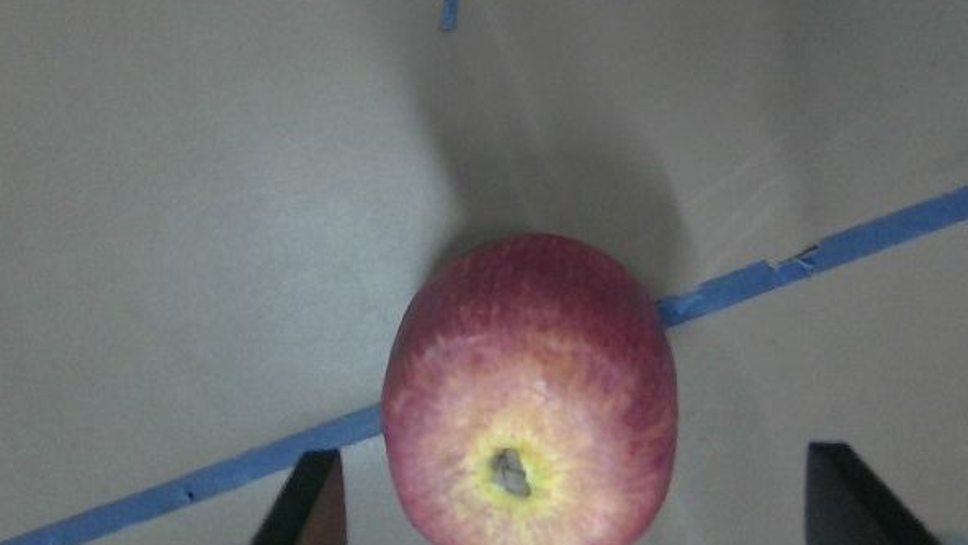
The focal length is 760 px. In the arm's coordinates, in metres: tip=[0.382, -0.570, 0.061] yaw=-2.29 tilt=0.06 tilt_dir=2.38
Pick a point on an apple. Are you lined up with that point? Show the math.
Apple: pixel (530, 387)
Where the gripper would land: (569, 463)
Gap right in the image ~ -0.008 m
Gap up in the image ~ 0.017 m
Image right, in the arm's axes = (cos(yaw), sin(yaw)) = (cos(-2.29), sin(-2.29)) = (-0.659, -0.752)
Image up, in the arm's axes = (-sin(yaw), cos(yaw)) = (0.752, -0.659)
Move = gap right * image right + gap up * image up = -0.008 * (-0.659, -0.752) + 0.017 * (0.752, -0.659) = (0.018, -0.005) m
Goal = tip + move = (0.382, -0.570) + (0.018, -0.005) = (0.400, -0.575) m
Length of the move = sqrt(0.018**2 + (-0.005)**2) = 0.019 m
Lined up (within 0.02 m)? 0.019 < 0.02, so yes
